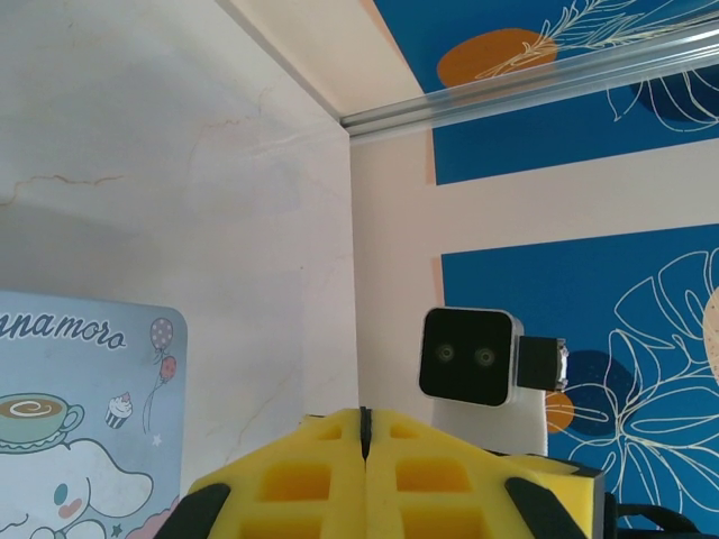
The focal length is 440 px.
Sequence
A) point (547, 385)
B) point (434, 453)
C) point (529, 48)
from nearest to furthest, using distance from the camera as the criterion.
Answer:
point (434, 453)
point (547, 385)
point (529, 48)

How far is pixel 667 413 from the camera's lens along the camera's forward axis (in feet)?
1.773

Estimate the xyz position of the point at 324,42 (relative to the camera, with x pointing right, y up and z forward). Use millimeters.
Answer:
(-47, 293, 568)

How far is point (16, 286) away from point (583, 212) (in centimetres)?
63.1

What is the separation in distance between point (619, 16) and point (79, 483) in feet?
2.278

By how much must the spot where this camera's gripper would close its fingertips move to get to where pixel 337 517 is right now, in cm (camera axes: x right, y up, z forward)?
(-0.4, 0.4, -3.8)

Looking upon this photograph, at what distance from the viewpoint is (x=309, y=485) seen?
2.78 inches

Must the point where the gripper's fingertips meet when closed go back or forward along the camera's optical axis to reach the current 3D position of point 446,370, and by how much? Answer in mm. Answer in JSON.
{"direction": "forward", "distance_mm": 99}

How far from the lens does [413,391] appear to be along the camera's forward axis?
2.198 ft

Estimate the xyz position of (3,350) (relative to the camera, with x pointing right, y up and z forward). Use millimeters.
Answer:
(-138, -32, 169)

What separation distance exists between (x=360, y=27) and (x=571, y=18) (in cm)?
26.2

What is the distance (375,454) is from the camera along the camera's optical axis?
7.1 cm

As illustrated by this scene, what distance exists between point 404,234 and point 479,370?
0.534 m

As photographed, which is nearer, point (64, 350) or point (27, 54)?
point (64, 350)

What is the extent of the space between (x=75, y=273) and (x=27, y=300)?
0.350 ft

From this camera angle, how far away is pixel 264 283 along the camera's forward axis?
462 mm

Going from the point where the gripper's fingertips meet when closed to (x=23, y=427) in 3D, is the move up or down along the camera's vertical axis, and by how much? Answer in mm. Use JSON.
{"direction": "down", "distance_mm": 28}

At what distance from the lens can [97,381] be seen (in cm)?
20.3

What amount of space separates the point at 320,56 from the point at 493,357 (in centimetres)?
53.4

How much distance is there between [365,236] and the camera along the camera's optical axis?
723mm

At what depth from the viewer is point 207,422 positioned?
0.366 m

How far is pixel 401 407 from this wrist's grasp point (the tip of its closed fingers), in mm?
609

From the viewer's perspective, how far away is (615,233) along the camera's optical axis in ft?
1.952

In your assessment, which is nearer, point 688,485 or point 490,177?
point 688,485

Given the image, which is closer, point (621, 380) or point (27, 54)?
point (27, 54)

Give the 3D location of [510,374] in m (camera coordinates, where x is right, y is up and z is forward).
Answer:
(0.062, -0.044, 0.182)

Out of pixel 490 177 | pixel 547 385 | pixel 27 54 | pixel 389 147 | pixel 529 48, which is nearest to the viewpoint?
pixel 547 385
